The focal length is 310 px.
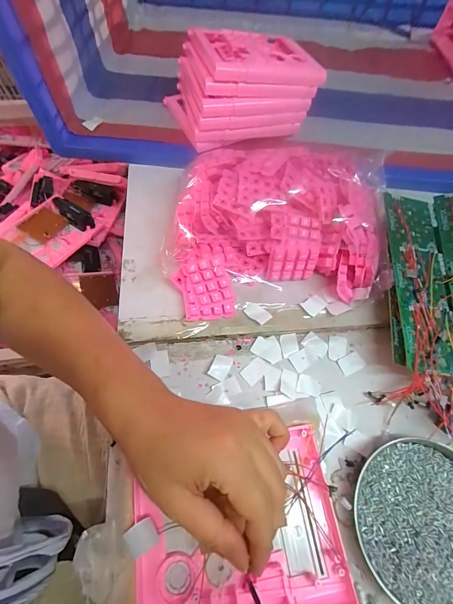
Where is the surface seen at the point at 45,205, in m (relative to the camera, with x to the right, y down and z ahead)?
(-0.383, -0.204, 0.655)

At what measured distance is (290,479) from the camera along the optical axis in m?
0.267

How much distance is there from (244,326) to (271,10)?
26.38 inches

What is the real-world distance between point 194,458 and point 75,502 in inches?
9.81

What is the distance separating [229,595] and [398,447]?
0.200m

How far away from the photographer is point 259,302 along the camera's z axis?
0.376 metres

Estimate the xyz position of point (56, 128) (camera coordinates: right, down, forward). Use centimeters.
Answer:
(-24.6, -25.1, 44.7)

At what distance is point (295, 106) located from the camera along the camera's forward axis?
0.445m

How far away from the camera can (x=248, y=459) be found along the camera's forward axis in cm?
19.0

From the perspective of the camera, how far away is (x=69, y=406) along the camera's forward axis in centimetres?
38.8

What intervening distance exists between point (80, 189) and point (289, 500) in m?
0.728

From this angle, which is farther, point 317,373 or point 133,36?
point 133,36

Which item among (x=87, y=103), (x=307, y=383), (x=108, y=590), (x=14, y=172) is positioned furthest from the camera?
(x=14, y=172)

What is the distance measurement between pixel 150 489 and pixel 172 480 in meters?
0.018

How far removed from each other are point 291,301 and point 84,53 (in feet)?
1.748

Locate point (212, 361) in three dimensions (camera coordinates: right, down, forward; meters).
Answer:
(-0.016, 0.067, 0.352)

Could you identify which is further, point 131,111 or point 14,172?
point 14,172

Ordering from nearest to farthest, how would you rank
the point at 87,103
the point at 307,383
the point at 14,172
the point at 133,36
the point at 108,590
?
the point at 108,590
the point at 307,383
the point at 87,103
the point at 133,36
the point at 14,172

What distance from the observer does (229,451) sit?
0.183m

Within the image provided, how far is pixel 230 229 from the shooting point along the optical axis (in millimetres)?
391

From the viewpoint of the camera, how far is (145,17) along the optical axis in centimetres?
63.2

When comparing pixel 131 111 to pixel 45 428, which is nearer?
pixel 45 428

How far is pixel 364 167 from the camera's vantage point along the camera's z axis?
0.398 m
